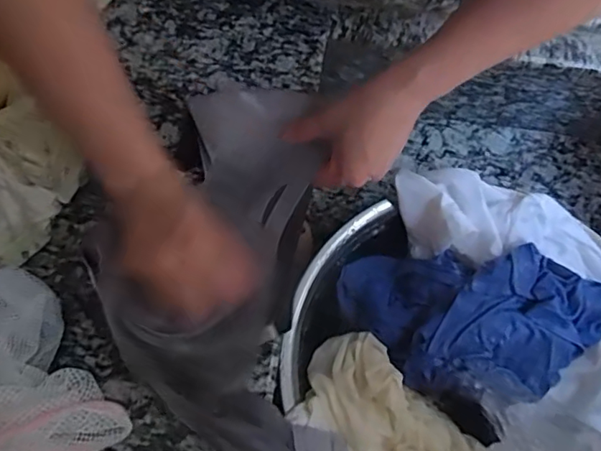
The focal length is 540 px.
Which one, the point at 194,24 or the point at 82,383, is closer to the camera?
the point at 82,383

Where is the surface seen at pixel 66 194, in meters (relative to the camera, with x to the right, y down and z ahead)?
(-0.204, -0.027, 0.464)

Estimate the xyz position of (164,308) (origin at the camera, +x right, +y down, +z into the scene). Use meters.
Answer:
(-0.106, 0.064, 0.416)

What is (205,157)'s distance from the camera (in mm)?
476

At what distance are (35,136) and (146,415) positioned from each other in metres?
0.25

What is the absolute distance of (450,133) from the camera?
0.68m

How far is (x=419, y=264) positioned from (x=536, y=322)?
0.12 meters

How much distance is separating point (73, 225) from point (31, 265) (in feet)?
0.16

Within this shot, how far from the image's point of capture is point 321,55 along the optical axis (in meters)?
0.53

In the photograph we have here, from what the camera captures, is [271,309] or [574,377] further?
[574,377]

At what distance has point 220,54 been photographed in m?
0.52

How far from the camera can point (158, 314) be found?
415mm

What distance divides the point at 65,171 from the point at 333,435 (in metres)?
0.34

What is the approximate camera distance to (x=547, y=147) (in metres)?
0.68

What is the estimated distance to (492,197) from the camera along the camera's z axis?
52.4cm

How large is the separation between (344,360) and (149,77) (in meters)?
0.34

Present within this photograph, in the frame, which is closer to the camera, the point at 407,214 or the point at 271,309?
the point at 271,309

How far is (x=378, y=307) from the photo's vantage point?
0.56 metres

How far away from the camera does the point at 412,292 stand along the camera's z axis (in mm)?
548

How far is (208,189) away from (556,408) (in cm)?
40.7

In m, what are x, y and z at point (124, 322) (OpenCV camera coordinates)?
(-0.134, 0.073, 0.407)
